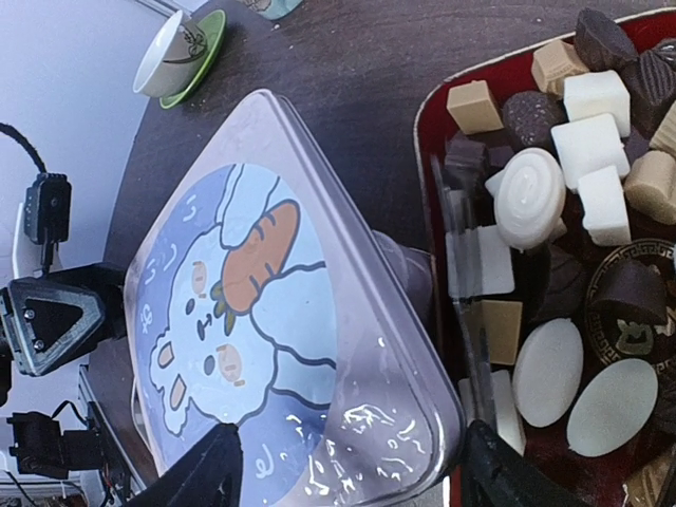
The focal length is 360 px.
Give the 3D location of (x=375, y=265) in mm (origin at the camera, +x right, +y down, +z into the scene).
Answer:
(9, 4, 100)

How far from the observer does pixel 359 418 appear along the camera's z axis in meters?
0.09

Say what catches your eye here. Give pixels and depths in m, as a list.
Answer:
- dark-red tray [432, 116]: 0.160 m
- chocolate [559, 137]: 0.119 m

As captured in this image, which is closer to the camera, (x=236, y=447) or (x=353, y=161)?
(x=236, y=447)

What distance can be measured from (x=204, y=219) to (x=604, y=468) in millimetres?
204

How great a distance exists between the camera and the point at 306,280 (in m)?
0.11

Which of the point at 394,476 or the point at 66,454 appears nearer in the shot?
the point at 394,476

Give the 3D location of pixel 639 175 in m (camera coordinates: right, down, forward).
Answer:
(0.104, -0.026, 0.094)

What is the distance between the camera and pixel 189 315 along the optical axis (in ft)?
0.50

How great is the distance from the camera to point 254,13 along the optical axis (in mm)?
350

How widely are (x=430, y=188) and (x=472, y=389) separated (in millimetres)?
85

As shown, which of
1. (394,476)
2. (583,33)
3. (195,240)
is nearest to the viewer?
(394,476)

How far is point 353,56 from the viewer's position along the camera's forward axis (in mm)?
228

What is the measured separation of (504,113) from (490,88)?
19 millimetres

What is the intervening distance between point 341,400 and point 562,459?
99 millimetres

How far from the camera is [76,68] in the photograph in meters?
0.46

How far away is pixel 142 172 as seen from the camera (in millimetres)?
455

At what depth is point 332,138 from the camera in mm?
224
